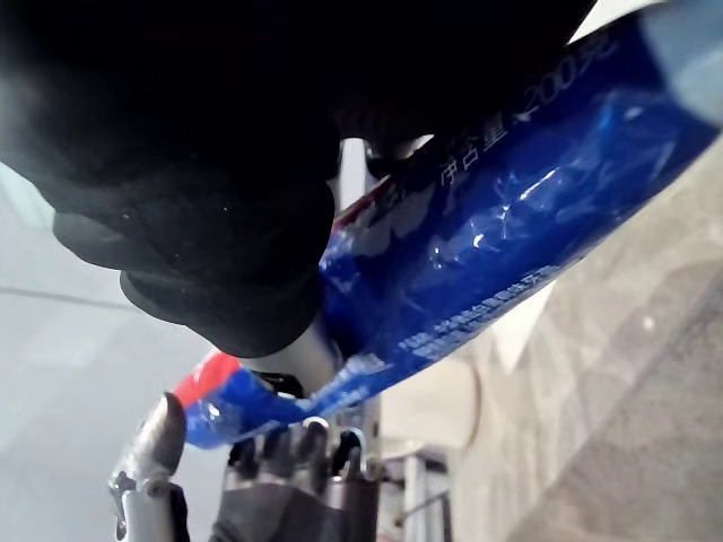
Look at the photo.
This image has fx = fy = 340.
Input: Straight-line distance, the spot at pixel (442, 261) to the spot at pixel (302, 492) in centimetres? Round it. Tell me briefly.
Output: Best guess: 11 centimeters.
Input: Locate a tube with one point. If it isn't there, say 'n/a'.
Output: (497, 226)
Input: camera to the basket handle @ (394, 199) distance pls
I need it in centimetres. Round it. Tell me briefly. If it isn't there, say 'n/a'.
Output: n/a
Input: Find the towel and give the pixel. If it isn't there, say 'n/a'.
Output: n/a
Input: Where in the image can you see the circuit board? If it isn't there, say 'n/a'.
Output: n/a
